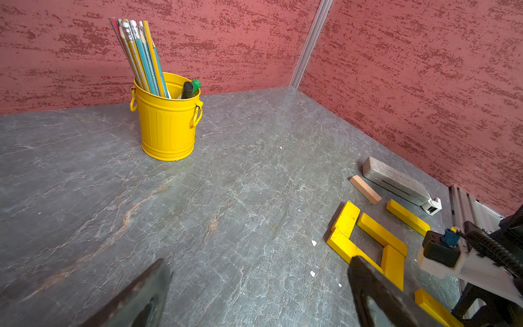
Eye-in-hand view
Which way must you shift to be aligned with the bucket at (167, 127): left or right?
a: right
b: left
b
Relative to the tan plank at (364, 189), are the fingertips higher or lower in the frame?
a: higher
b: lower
b
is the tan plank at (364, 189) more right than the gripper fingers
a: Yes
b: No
a
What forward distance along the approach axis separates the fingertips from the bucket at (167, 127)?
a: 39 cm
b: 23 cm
b
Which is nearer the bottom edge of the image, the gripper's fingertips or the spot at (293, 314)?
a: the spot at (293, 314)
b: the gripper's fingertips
a
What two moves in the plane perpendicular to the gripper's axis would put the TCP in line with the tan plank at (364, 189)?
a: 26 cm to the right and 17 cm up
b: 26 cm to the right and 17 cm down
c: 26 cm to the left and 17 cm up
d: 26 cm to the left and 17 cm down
b
